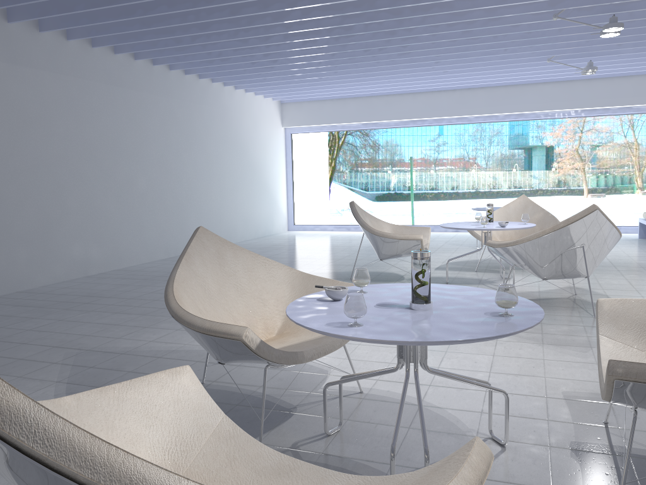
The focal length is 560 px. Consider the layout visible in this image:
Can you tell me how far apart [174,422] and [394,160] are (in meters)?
10.8

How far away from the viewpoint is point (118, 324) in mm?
3887

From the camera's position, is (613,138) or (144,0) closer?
(144,0)

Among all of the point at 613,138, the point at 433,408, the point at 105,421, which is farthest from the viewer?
the point at 613,138

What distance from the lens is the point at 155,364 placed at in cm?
299

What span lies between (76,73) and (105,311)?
2928 millimetres

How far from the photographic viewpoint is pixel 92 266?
20.1ft

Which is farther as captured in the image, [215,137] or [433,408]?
[215,137]

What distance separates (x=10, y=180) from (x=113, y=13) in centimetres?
179

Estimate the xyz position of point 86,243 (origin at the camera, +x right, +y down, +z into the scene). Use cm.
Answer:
(-255, 1, 603)

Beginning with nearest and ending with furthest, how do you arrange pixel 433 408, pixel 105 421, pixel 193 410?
pixel 105 421
pixel 193 410
pixel 433 408

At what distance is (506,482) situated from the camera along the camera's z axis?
68.8 inches

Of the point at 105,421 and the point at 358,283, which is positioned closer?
the point at 105,421

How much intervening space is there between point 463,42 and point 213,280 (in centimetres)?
506

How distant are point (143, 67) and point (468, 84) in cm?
510

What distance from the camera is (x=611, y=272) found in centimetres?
545

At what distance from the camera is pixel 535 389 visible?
8.24 feet

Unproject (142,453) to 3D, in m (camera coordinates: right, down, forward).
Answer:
(-0.40, 0.47, 1.25)

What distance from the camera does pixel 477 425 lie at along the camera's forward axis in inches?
85.1

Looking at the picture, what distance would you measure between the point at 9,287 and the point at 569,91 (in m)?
8.29

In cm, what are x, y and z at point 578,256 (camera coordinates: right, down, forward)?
(178, 10, 390)

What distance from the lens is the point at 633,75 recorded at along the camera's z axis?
8.60 m

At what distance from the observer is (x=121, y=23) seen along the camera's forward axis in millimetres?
5490
